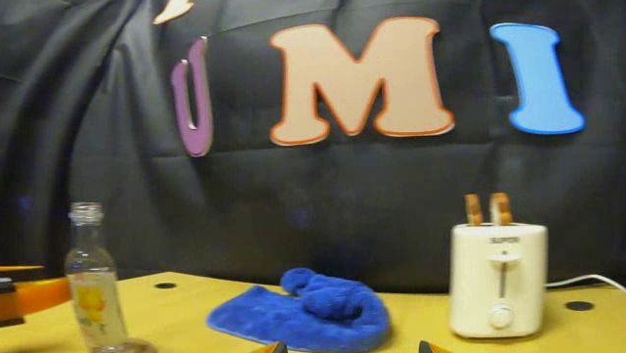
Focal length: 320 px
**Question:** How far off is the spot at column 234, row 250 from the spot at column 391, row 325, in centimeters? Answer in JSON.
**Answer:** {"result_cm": 47.2}

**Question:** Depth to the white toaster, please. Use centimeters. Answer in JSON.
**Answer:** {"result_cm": 34.3}

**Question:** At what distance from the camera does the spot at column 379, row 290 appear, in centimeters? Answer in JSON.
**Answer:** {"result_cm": 67.2}

